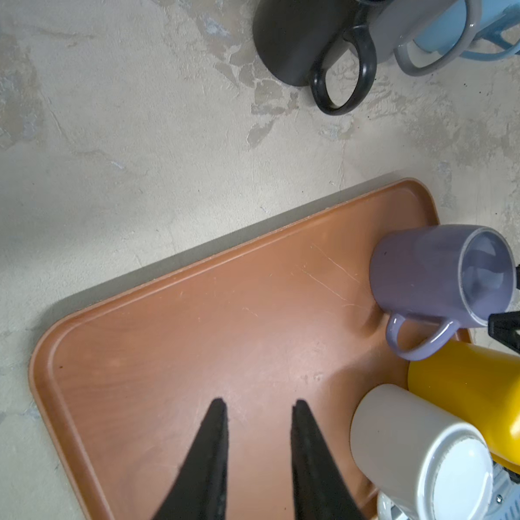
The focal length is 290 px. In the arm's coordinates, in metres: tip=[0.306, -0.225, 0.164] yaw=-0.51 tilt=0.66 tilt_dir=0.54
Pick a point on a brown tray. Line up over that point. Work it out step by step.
Brown tray: pixel (258, 329)
Where the gripper would land: (199, 339)
Gap right in the image ≈ 0.050 m
Gap up in the image ≈ 0.004 m
Image right, in the arm's axes = (cos(yaw), sin(yaw)) = (cos(-0.51), sin(-0.51)) = (0.873, -0.488)
Image up, in the arm's axes = (-sin(yaw), cos(yaw)) = (0.488, 0.873)
Move = gap right * image right + gap up * image up = 0.050 * (0.873, -0.488) + 0.004 * (0.488, 0.873) = (0.046, -0.021) m
New position = tip + move = (0.306, -0.225) + (0.046, -0.021) = (0.352, -0.246) m
Distance to move = sqrt(0.046^2 + (-0.021)^2) = 0.051 m
Lined up to begin with (within 0.02 m)? 0.051 >= 0.02, so no
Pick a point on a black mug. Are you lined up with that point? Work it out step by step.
Black mug: pixel (301, 31)
Where the gripper would land: (199, 339)
Gap right in the image ≈ 0.063 m
Gap up in the image ≈ 0.215 m
Image right, in the arm's axes = (cos(yaw), sin(yaw)) = (cos(-0.51), sin(-0.51)) = (0.873, -0.488)
Image up, in the arm's axes = (-sin(yaw), cos(yaw)) = (0.488, 0.873)
Move = gap right * image right + gap up * image up = 0.063 * (0.873, -0.488) + 0.215 * (0.488, 0.873) = (0.160, 0.157) m
New position = tip + move = (0.306, -0.225) + (0.160, 0.157) = (0.466, -0.068) m
Distance to move = sqrt(0.160^2 + 0.157^2) = 0.224 m
Lined up (within 0.02 m)? 0.224 >= 0.02, so no
